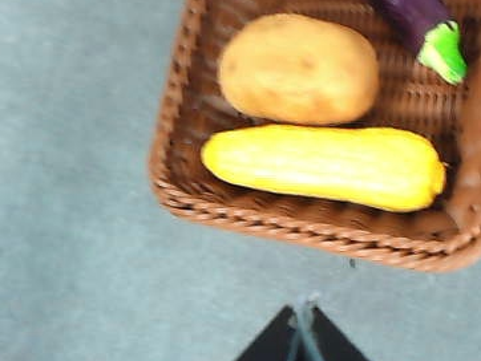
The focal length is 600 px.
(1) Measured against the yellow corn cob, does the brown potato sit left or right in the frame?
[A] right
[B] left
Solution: B
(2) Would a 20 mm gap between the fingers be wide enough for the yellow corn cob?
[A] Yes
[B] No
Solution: B
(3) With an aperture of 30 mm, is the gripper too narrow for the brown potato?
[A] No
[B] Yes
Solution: B
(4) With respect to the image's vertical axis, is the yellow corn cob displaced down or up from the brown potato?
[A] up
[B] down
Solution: B
